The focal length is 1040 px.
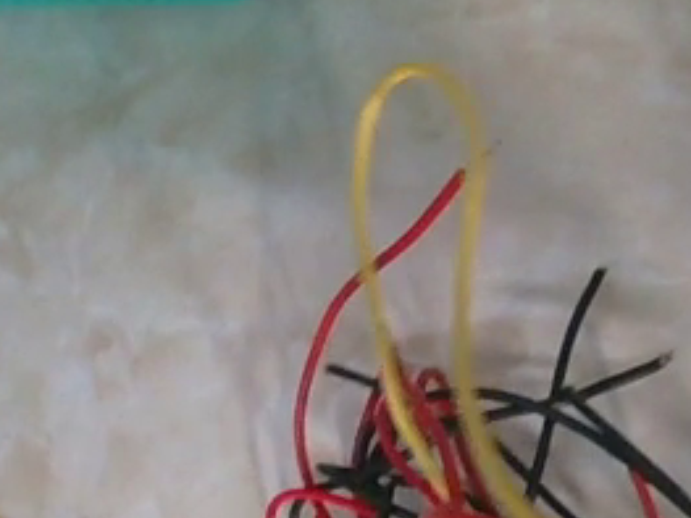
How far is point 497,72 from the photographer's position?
33.2 centimetres

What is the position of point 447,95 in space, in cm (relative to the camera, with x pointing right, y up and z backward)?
(3.4, 5.3, -33.8)

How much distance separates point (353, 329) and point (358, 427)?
32 mm

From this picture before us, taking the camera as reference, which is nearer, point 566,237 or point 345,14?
point 566,237

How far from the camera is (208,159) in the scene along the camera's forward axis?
1.259 feet

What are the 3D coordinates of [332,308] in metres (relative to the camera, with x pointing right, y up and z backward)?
(-0.004, -0.016, -0.335)

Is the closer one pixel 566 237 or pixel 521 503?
pixel 521 503

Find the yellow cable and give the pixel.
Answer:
(466, 306)

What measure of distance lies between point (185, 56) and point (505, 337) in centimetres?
17.9

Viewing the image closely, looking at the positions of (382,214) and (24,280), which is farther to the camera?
(24,280)

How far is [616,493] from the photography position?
0.908 feet

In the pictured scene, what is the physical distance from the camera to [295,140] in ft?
1.20

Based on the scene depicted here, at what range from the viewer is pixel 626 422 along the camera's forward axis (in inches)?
11.05

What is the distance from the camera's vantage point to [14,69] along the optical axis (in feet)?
1.49

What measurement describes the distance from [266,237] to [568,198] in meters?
0.11

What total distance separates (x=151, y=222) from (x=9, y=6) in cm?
14.7

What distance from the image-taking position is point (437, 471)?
29.0 centimetres

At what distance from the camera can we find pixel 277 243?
14.08 inches
